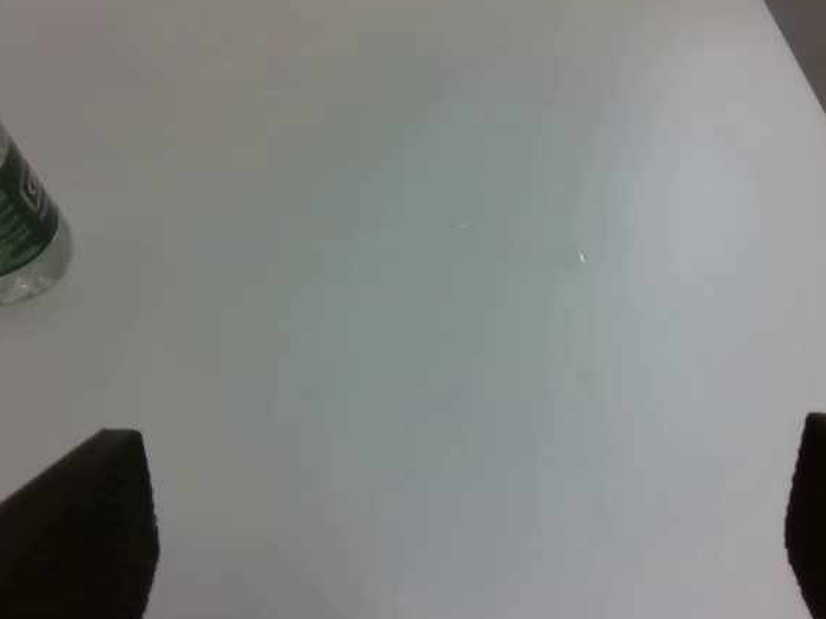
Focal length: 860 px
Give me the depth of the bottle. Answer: about 40.9 centimetres
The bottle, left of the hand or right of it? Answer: left
